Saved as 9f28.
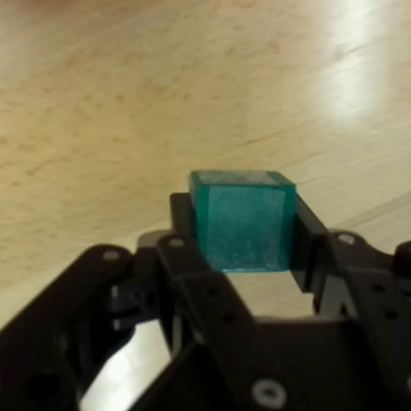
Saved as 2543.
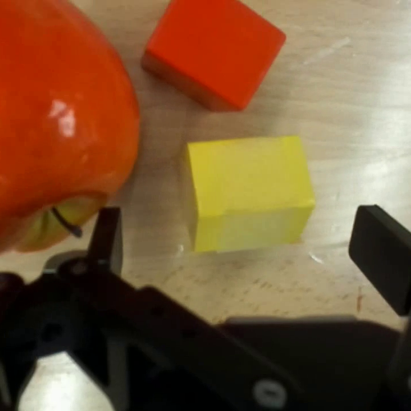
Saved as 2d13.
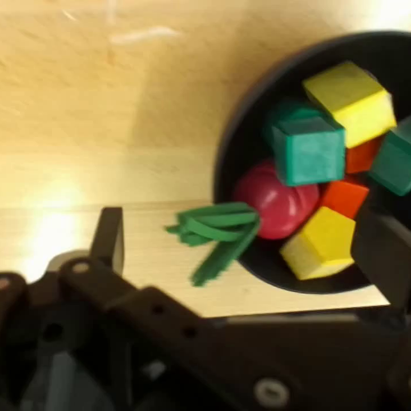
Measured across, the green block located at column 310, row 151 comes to 4 cm.
